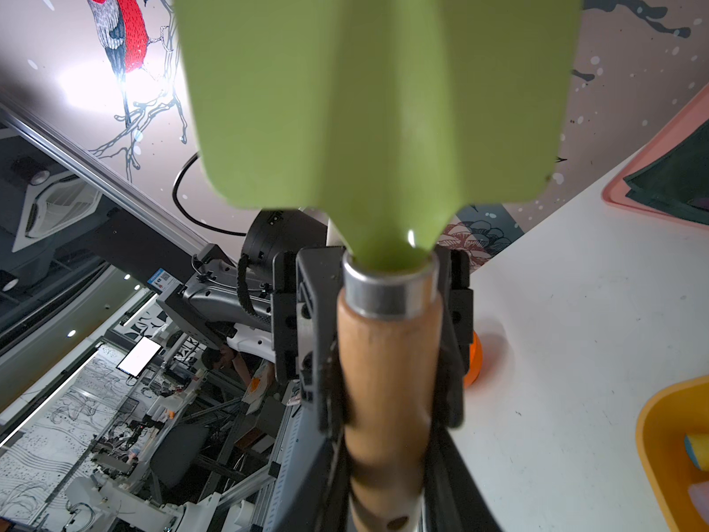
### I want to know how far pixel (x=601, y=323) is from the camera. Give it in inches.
14.2 inches

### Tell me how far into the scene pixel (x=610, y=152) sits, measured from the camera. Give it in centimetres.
51.5 centimetres

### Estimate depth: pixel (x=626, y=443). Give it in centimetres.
27.5 centimetres

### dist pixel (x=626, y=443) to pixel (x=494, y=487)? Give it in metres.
0.153 metres

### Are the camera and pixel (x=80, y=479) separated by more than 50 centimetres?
Yes

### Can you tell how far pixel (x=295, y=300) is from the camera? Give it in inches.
5.6 inches

